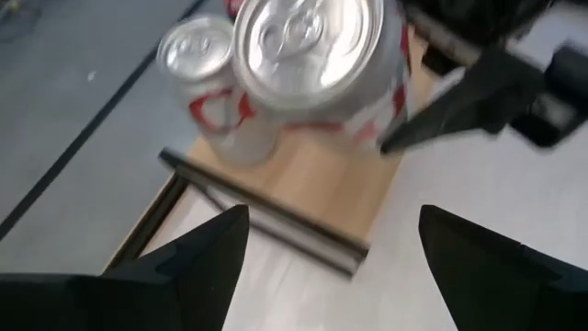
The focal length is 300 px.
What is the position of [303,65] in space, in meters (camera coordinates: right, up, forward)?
(0.002, 0.034, 0.099)

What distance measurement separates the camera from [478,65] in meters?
0.152

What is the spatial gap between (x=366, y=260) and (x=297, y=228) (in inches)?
6.48

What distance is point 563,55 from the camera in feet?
0.457

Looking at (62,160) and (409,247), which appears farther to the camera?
(62,160)

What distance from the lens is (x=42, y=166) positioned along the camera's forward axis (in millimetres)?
1487

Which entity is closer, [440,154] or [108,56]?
[440,154]

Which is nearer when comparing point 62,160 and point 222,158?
point 222,158

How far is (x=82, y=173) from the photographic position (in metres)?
1.454

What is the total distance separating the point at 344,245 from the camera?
0.246 metres

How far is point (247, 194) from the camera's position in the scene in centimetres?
26.4

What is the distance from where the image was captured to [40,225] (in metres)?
1.351

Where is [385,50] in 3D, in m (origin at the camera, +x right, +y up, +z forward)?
(0.029, 0.039, 0.098)

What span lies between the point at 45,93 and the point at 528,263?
2.255m

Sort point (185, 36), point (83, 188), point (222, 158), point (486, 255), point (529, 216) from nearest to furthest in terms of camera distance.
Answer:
point (486, 255), point (185, 36), point (222, 158), point (529, 216), point (83, 188)

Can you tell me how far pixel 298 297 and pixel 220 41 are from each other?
0.309m

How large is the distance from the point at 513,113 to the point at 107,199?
1.589m

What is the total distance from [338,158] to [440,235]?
19.4cm

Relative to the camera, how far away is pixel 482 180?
408mm

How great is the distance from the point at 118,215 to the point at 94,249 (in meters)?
0.166

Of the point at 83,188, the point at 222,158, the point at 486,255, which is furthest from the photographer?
the point at 83,188

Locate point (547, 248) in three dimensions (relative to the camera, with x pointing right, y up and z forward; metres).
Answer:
(0.310, -0.099, 0.365)

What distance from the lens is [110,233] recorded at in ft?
4.264
